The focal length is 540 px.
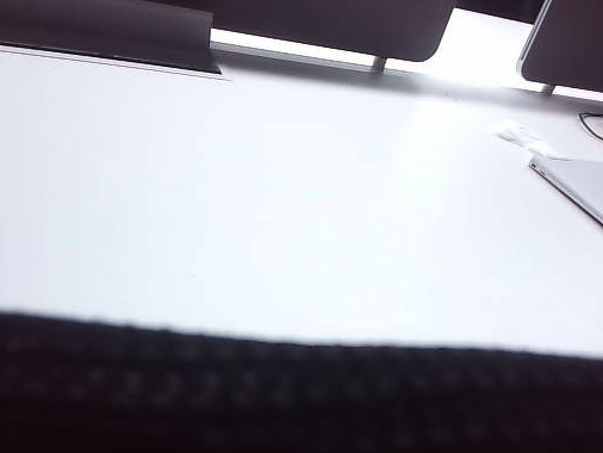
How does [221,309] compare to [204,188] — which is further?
[204,188]

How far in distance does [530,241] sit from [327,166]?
0.776ft

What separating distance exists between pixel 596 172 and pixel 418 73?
39.8 centimetres

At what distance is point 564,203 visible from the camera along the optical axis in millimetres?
692

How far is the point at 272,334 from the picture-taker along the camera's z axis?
373 millimetres

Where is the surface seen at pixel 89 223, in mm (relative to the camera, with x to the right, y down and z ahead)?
(-165, -2, 427)

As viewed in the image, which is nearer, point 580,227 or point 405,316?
point 405,316

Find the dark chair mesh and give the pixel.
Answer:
[275,438]

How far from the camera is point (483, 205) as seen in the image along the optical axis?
2.064 ft

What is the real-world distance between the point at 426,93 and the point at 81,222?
2.273ft

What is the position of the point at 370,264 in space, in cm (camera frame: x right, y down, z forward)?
(6.0, 3.3, 47.4)

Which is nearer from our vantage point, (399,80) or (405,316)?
(405,316)

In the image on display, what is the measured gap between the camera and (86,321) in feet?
1.09

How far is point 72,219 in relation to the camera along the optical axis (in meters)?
0.42

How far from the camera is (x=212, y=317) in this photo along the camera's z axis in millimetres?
373

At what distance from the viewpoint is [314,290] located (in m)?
0.42

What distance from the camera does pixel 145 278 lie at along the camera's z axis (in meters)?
0.39

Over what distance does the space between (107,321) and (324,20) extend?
0.69 m
